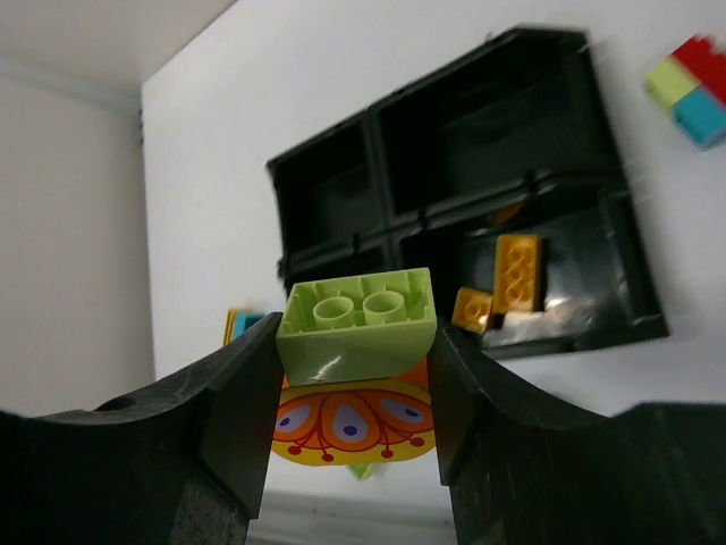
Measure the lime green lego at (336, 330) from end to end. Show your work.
Actual span ≈ 4.7 cm
Edges: (277, 337), (435, 319)
Span in the image = √((435 - 277)² + (337 - 319)²) = 159 px
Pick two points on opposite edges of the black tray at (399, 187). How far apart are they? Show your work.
Actual span ≈ 31.3 cm
Edges: (280, 268), (623, 172)
Span in the image = √((623 - 280)² + (268 - 172)²) = 356 px
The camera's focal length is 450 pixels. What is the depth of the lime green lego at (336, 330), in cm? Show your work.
Distance from the camera = focal length · actual span / span in the image = 450 · 4.7 / 159 = 13.3 cm
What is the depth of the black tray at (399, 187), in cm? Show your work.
Distance from the camera = focal length · actual span / span in the image = 450 · 31.3 / 356 = 39.6 cm
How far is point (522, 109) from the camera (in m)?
0.400
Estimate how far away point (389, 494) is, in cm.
45.6
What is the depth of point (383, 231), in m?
0.384
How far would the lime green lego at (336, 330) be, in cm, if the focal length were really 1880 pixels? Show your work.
Distance from the camera = focal length · actual span / span in the image = 1880 · 4.7 / 159 = 55.6 cm
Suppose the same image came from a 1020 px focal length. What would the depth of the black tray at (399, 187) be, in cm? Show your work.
Distance from the camera = focal length · actual span / span in the image = 1020 · 31.3 / 356 = 89.7 cm
